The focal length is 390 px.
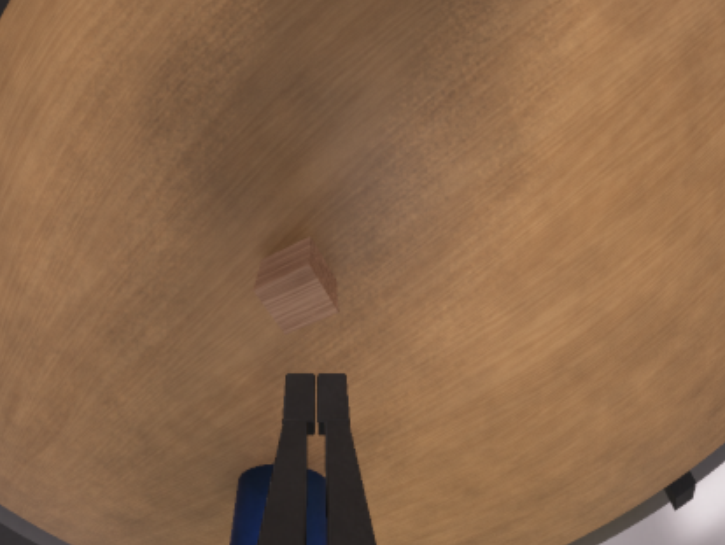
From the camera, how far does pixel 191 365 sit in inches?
8.90

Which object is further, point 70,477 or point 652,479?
point 652,479

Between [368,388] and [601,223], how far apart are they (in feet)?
0.58

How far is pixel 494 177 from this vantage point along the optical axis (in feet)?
0.60

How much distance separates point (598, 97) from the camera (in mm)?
163

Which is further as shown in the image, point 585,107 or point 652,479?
point 652,479

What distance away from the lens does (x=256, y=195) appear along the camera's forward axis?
0.580ft

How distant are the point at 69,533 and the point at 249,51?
0.70 metres

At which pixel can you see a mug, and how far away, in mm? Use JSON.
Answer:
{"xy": [251, 524], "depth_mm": 240}

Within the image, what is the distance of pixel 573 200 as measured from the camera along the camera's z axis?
0.630 ft

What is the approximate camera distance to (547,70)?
15.7 cm

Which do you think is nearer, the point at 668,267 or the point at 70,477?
the point at 668,267

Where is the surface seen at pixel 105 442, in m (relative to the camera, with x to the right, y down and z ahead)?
(-0.220, 0.146, 0.266)

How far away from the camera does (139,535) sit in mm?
377

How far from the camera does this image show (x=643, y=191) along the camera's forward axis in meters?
0.19

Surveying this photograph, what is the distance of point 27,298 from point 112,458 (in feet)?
0.59

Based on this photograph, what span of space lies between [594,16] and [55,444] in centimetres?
51.6

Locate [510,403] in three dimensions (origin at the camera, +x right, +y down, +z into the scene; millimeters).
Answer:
(114, 97, 272)
